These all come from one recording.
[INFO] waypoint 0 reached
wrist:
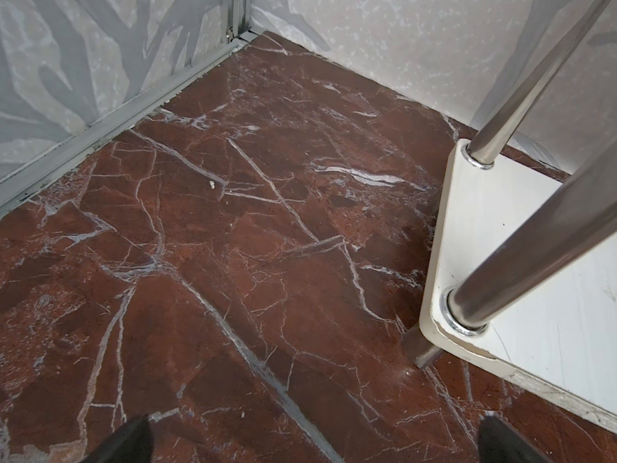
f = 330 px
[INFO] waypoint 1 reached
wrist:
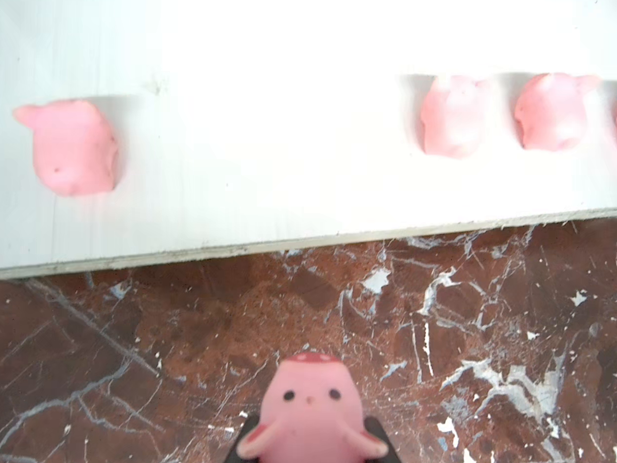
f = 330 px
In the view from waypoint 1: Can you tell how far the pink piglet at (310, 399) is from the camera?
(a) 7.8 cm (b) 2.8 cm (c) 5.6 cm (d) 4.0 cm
a
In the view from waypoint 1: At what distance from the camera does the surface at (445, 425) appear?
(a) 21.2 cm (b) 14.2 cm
a
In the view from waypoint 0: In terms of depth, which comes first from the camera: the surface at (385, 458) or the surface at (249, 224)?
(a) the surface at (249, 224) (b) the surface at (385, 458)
b
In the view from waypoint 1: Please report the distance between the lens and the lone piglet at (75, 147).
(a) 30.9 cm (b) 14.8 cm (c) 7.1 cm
b
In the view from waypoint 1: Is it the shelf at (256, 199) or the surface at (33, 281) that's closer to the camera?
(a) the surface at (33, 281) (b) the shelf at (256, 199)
b
